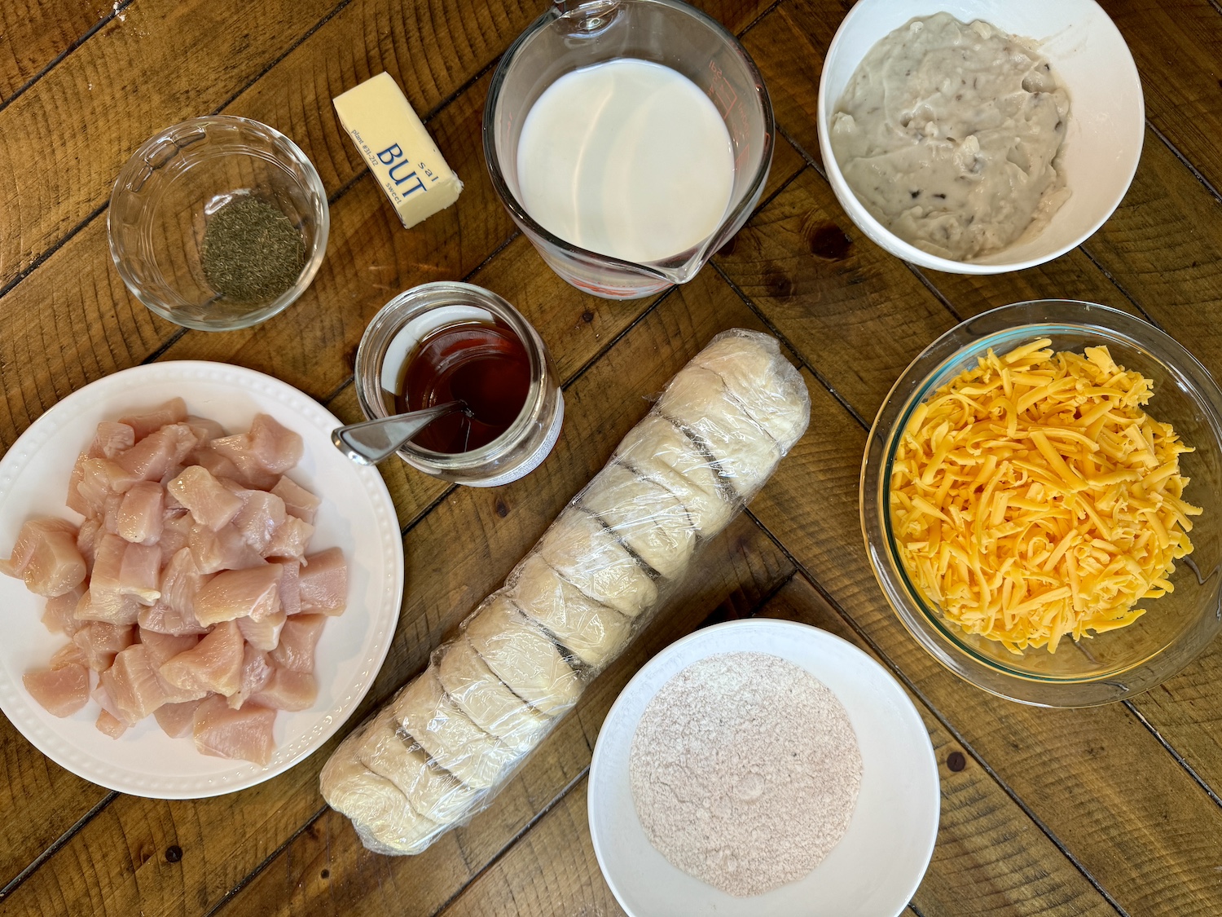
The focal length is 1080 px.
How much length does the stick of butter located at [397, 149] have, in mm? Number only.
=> 82
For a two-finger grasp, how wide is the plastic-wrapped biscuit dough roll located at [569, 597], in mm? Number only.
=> 72
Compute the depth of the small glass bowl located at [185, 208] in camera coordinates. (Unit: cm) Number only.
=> 63.5
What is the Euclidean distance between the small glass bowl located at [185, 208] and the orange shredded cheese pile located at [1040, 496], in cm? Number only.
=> 50.3
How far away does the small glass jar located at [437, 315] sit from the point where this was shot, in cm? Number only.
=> 57.3
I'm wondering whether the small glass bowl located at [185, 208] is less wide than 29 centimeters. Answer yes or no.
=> Yes.
